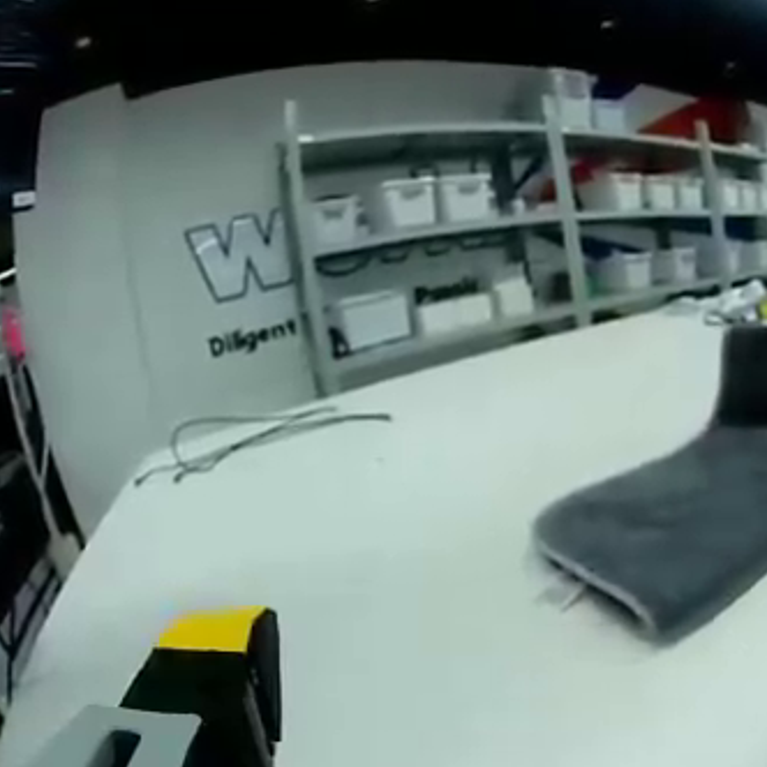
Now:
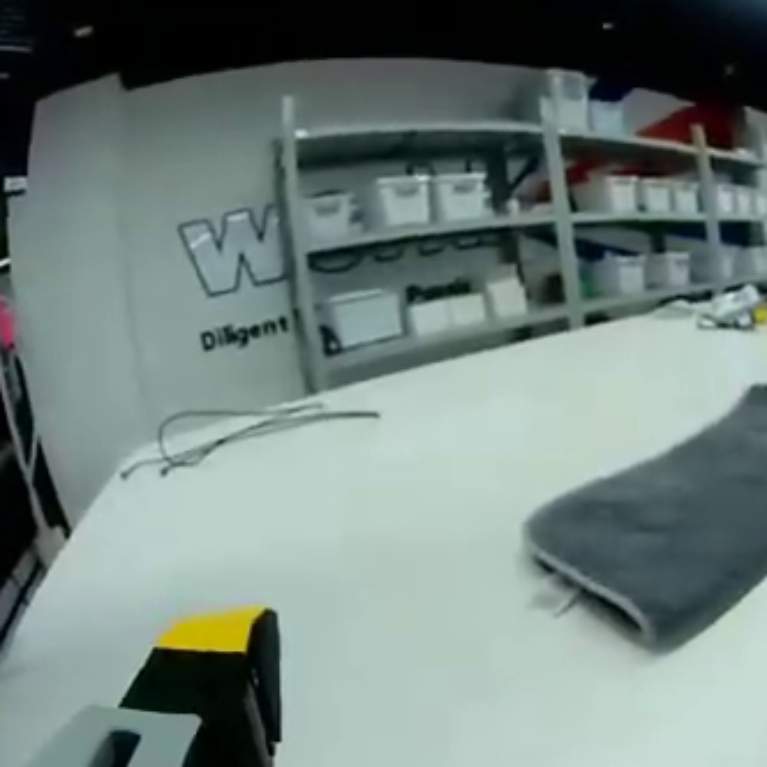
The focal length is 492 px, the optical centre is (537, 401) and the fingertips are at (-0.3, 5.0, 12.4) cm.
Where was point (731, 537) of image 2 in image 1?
[734, 531]
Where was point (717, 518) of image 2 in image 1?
[721, 513]
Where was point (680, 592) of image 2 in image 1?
[683, 586]
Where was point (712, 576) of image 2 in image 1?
[716, 570]
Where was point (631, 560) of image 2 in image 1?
[636, 556]
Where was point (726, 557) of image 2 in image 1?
[729, 551]
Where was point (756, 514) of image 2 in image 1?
[759, 508]
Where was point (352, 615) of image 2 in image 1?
[364, 616]
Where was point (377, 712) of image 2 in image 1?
[389, 709]
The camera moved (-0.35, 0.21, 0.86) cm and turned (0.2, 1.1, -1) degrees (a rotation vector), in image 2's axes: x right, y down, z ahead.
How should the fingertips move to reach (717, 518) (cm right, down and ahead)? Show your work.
In image 1: (721, 513)
Lens distortion: small
With the camera's turn undone = (721, 513) rotated by (-0.2, -1.1, 1) degrees = (708, 517)
Shift in x = 708 - 717 = -9 px, too small to triangulate
Depth ~ 32.9 cm
Right of the camera ~ 12.9 cm
Down from the camera ~ 8.4 cm
Offset = (right, down, depth) - fingertips = (12.9, 8.4, 32.9) - (-0.3, 5.0, 12.4) = (13.2, 3.4, 20.5) cm
If I closed now, would that point be between the fingertips? no
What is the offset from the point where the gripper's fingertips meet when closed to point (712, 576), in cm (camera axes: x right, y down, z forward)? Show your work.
In image 1: (716, 570)
Lens distortion: too large to triangulate
Depth ~ 28.2 cm
Right of the camera ~ 11.0 cm
Down from the camera ~ 11.0 cm
Offset = (right, down, depth) - fingertips = (11.0, 11.0, 28.2) - (-0.3, 5.0, 12.4) = (11.3, 6.0, 15.8) cm
If I closed now, would that point be between the fingertips? no
